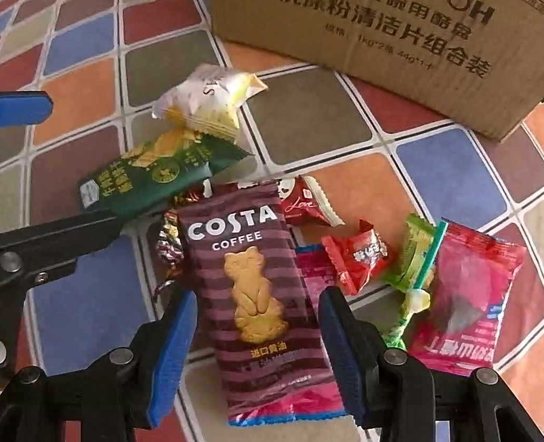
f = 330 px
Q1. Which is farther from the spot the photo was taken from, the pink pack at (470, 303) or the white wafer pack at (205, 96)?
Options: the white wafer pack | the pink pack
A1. the white wafer pack

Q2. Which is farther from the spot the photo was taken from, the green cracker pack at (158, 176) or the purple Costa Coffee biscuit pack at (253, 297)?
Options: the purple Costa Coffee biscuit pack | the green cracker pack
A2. the green cracker pack

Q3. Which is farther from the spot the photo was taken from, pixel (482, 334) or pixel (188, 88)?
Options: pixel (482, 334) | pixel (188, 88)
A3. pixel (188, 88)

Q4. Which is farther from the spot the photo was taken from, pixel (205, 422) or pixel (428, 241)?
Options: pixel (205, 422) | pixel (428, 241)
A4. pixel (428, 241)

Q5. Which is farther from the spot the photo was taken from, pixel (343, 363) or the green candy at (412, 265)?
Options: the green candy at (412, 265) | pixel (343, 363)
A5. the green candy at (412, 265)

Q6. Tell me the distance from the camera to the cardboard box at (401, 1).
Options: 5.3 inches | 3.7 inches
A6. 5.3 inches

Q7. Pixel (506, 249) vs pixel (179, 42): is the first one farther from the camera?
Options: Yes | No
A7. No

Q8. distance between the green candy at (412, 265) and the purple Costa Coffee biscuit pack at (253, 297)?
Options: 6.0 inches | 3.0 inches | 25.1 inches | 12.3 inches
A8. 3.0 inches

